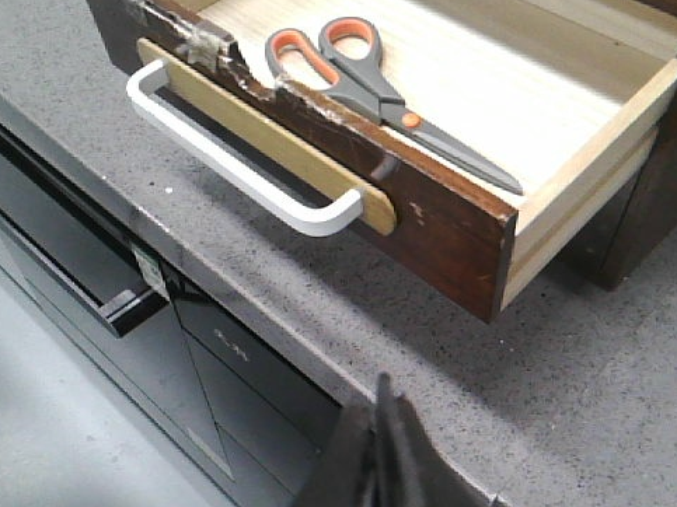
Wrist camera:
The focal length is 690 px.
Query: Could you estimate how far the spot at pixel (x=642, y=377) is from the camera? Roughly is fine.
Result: 43 centimetres.
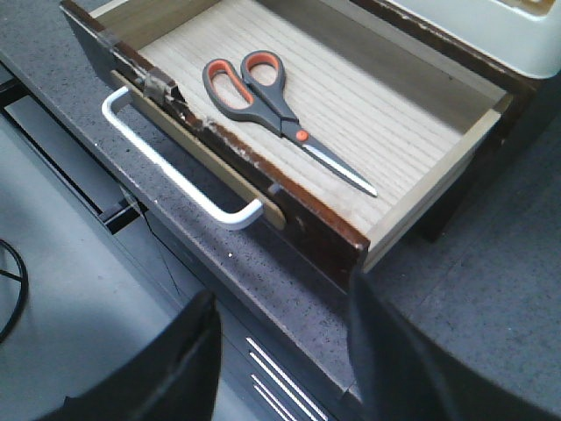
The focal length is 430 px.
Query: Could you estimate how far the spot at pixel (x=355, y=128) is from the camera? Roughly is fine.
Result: 37 centimetres.
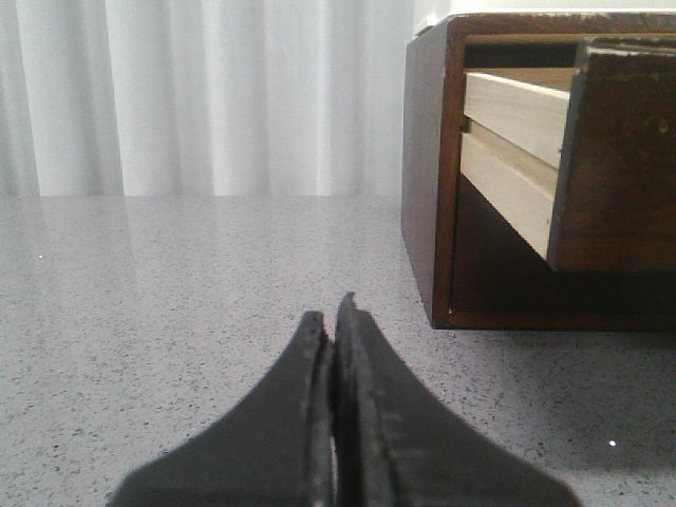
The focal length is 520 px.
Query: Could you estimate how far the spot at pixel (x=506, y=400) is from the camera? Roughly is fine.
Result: 29 centimetres.
